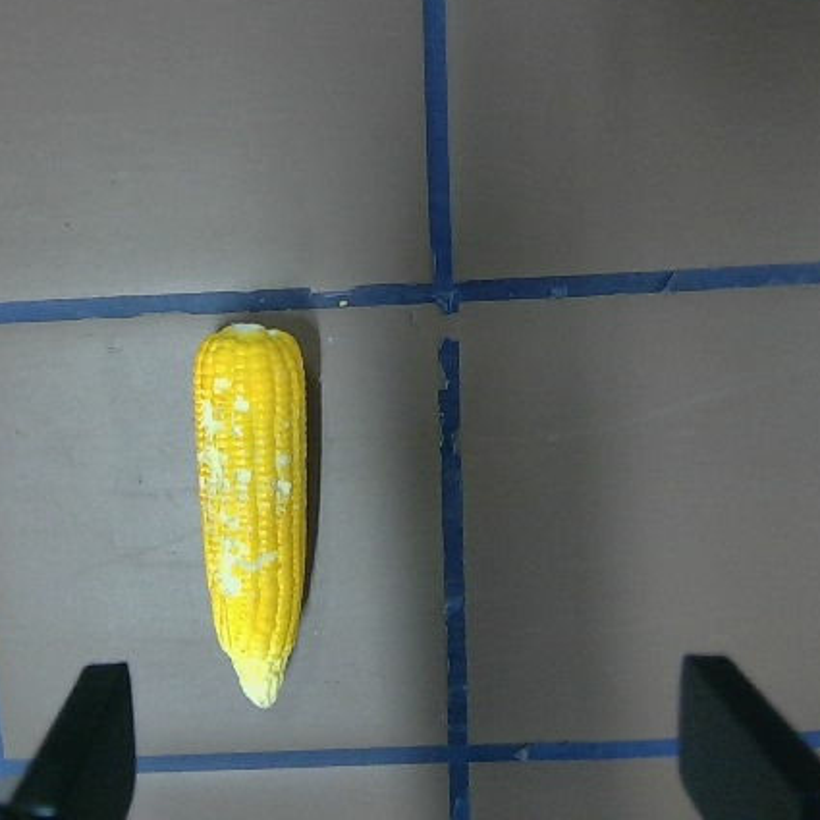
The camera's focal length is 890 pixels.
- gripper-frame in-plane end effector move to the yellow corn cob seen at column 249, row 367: 4.8 centimeters left, then 3.0 centimeters up
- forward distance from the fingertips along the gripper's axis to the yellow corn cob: 22.2 centimeters
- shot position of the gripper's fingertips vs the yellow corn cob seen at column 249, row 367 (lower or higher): lower
